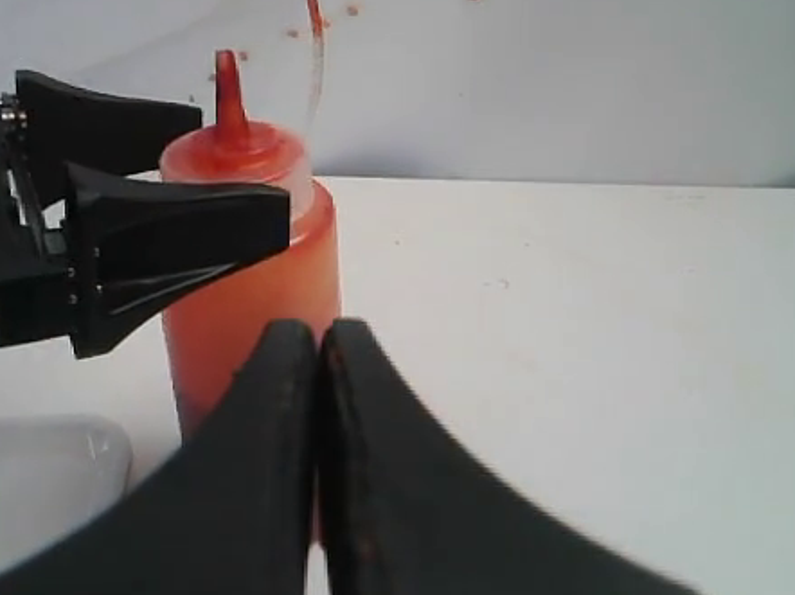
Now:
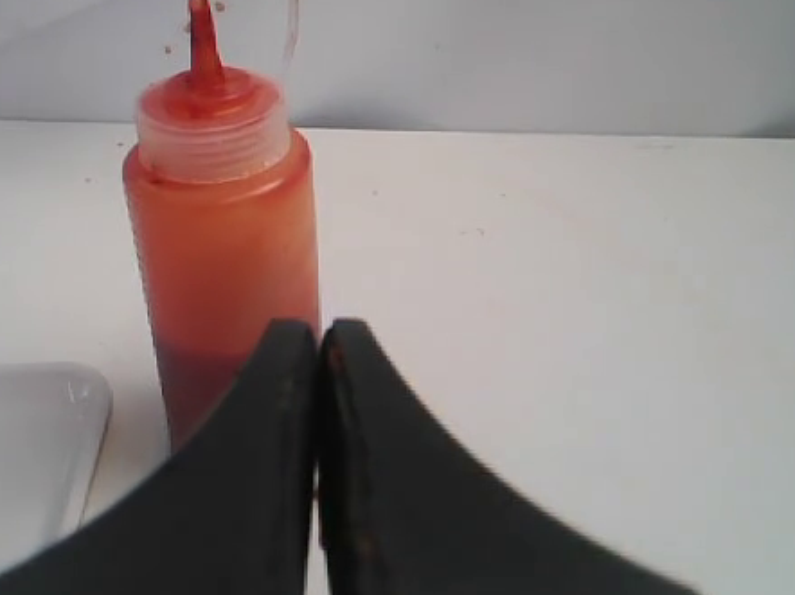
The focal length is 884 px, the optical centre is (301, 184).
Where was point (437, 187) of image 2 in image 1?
[462, 237]
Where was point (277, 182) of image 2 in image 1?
[301, 236]
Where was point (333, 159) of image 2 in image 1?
[357, 208]
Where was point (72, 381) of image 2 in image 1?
[94, 435]
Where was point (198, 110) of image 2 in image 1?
[223, 165]
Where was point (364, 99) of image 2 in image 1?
[387, 148]
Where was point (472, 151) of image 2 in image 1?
[497, 201]
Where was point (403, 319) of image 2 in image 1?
[429, 372]
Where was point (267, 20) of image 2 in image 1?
[291, 71]
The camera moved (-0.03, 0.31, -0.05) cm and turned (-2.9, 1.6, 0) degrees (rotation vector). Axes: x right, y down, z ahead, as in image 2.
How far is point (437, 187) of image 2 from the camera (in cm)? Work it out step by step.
Same point in image 1: (462, 237)
Lens distortion: small
With the camera's turn undone = (462, 237) rotated by (2.9, -1.6, 0) degrees = (436, 192)
Shift in y = 192 - 187 = 5 px, too small to triangulate
Depth by eye ≈ 64.9 cm
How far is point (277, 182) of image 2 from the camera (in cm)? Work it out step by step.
Same point in image 1: (301, 236)
Lens distortion: small
With the camera's turn undone = (301, 236) rotated by (2.9, -1.6, 0) degrees = (276, 191)
Shift in y = 191 - 182 = 9 px, too small to triangulate
Depth by eye ≈ 33.3 cm
